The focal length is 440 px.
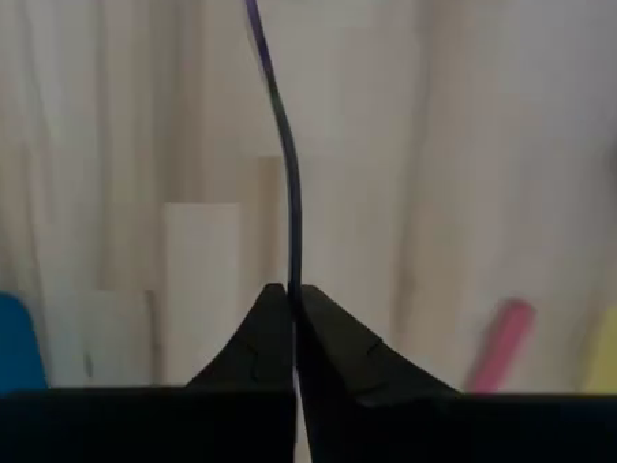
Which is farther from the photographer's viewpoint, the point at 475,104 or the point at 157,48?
the point at 475,104

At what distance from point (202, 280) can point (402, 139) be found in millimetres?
137

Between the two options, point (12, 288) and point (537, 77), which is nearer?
point (12, 288)

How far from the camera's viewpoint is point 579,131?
26.8 cm

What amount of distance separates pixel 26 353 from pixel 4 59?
156mm

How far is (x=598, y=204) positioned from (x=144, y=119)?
26.9cm

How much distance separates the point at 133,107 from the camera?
221 mm

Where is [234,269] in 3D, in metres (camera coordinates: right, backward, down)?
(-0.044, -0.253, 0.022)

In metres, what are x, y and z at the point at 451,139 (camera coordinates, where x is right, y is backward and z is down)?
(0.079, -0.256, -0.051)

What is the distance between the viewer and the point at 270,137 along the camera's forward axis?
0.238m

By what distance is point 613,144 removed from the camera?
27.4cm

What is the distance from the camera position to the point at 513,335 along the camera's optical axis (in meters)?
0.289

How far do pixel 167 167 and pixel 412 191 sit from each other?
5.45 inches

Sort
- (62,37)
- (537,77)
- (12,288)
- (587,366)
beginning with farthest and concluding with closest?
(587,366), (537,77), (12,288), (62,37)

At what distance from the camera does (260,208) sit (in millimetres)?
247

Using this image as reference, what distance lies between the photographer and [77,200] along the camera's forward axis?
22.8cm

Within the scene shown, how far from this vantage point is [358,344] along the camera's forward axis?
7.5 centimetres

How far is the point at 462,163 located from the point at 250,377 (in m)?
0.228

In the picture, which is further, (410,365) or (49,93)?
(49,93)

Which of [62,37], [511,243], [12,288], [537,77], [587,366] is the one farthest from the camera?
[587,366]

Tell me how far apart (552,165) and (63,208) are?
0.278 metres

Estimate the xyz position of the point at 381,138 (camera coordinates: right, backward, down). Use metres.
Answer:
(0.039, -0.249, -0.051)

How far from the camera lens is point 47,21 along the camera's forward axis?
0.669 feet
